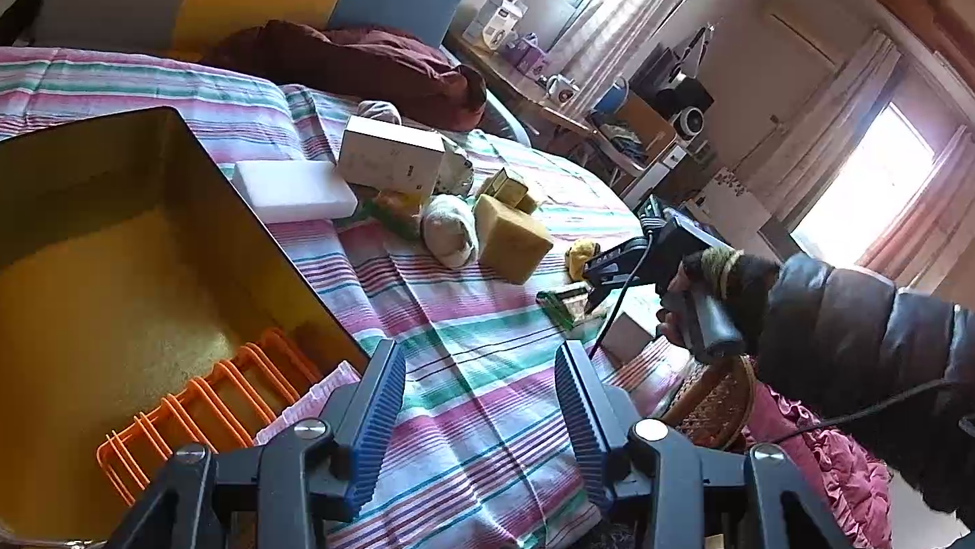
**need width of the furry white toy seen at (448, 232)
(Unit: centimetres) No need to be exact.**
5 cm.

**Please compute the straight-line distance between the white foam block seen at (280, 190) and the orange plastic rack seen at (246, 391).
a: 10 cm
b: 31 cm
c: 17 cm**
c

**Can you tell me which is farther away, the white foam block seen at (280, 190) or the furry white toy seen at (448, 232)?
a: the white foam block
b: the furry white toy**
b

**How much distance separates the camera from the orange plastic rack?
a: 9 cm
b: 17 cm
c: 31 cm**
b

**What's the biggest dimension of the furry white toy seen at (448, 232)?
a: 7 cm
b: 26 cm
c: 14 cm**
a

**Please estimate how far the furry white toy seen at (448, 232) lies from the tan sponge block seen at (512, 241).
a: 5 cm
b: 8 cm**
b

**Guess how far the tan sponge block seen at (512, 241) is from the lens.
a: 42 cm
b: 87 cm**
a

